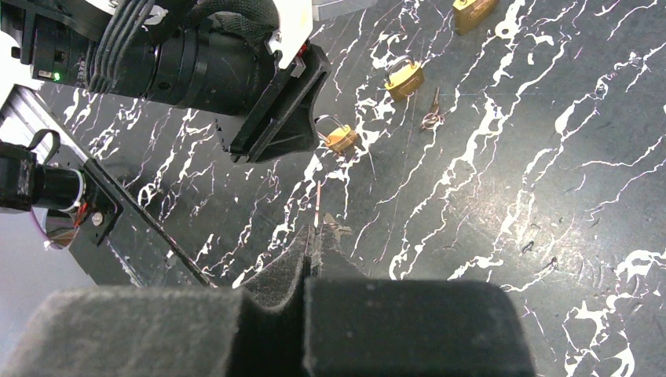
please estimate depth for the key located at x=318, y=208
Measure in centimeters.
~36.4cm
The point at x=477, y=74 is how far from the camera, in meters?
~0.323m
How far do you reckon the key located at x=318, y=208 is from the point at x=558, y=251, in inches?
~8.7in
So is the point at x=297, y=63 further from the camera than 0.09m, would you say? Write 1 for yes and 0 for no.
1
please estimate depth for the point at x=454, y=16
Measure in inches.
~12.4in
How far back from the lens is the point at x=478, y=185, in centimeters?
~30.7cm
